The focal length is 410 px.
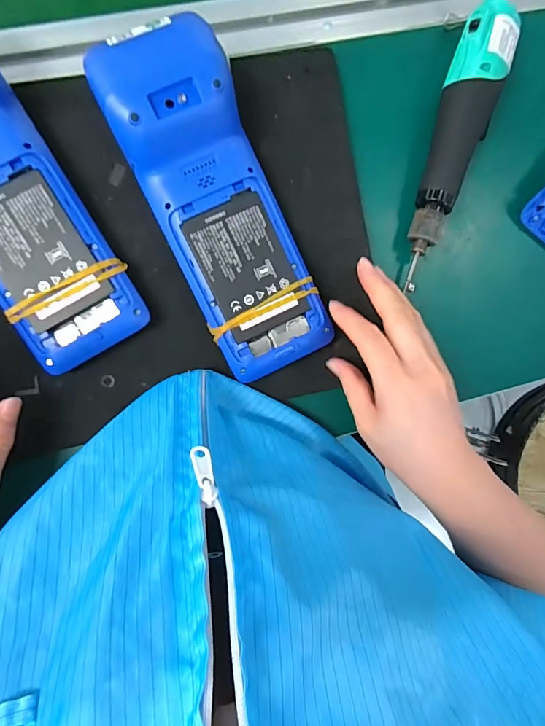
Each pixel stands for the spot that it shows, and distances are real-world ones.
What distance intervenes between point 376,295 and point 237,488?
0.153 meters

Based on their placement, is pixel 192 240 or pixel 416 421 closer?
pixel 416 421

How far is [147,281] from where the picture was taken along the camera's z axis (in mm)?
302

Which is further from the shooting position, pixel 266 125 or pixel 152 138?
pixel 266 125

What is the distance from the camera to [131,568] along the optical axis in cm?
18.9

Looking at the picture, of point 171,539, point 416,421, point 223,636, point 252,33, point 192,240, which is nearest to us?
point 223,636

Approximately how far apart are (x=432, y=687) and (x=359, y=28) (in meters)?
0.438

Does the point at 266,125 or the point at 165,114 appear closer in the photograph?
the point at 165,114

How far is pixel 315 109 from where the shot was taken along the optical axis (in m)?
0.316

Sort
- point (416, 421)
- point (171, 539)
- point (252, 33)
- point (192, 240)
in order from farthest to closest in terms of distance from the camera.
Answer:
point (252, 33) > point (192, 240) > point (416, 421) > point (171, 539)

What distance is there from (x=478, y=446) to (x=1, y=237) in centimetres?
73.5

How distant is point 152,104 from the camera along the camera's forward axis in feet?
0.832

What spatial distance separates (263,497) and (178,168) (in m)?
0.219

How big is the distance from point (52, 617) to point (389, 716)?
0.523 ft

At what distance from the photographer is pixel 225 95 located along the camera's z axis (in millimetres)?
265

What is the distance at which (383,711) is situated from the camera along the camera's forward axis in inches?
6.73

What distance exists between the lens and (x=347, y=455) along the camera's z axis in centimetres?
32.1

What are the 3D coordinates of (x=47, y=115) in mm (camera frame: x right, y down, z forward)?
(-154, -168, 291)

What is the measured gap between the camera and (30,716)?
0.161 meters

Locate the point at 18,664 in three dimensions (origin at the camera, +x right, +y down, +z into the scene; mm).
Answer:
(-113, 134, 177)

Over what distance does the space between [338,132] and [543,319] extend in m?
0.239

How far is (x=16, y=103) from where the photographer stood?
0.273 metres

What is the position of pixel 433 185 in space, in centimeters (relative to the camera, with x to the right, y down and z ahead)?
(12.2, -13.4, 31.9)
